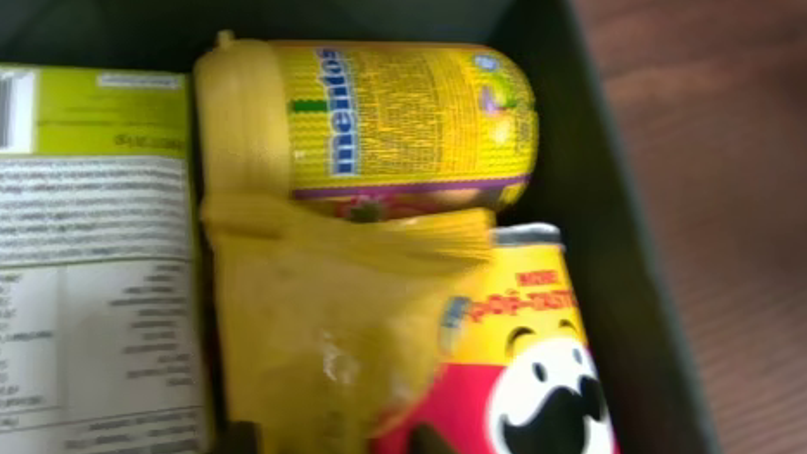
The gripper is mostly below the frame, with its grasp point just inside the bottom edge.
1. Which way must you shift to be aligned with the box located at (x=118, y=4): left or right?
That's left.
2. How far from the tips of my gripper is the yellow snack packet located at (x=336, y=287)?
Looks like 1.1 in.
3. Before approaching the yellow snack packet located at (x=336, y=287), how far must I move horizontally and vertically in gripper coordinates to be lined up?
Shift 0.1 in right and 0.9 in up.
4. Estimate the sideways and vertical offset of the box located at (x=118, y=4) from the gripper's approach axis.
Shift 2.0 in left and 2.6 in up.
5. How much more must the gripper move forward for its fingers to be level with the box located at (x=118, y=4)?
2.9 in more.
